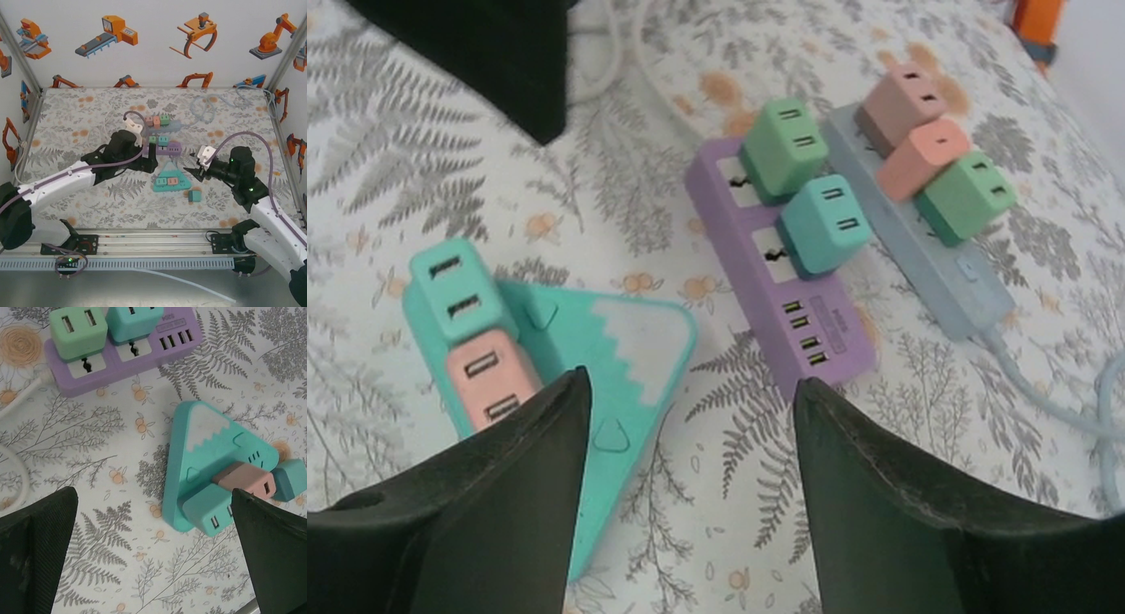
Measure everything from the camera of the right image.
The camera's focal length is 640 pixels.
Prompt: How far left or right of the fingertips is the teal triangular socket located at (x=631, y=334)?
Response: Approximately 0.030 metres to the left.

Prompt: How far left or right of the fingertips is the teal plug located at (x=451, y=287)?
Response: Approximately 0.094 metres to the left.

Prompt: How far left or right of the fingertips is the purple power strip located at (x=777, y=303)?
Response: Approximately 0.043 metres to the right.

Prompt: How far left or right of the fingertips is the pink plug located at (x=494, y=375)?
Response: Approximately 0.074 metres to the left.

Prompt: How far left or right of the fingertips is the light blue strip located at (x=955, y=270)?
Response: Approximately 0.162 metres to the right.

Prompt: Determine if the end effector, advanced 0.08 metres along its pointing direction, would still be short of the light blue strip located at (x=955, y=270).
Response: Yes.

